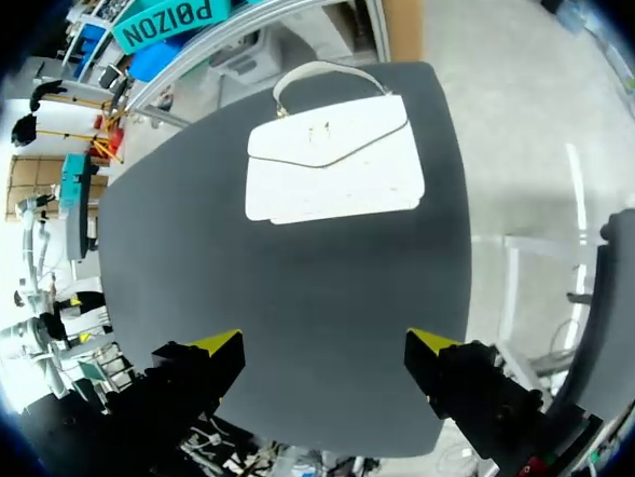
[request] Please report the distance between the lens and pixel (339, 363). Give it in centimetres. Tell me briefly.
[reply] About 29.7 cm.
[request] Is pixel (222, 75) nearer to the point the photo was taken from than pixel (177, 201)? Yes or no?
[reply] no
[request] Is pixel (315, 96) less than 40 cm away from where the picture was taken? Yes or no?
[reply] yes
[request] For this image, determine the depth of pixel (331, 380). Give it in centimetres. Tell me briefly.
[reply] Close to 30.2 cm.
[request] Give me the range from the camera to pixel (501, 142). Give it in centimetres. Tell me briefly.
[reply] Somewhere near 74.9 cm.
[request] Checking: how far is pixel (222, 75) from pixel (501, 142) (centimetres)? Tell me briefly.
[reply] Best guess: 170.5 cm.
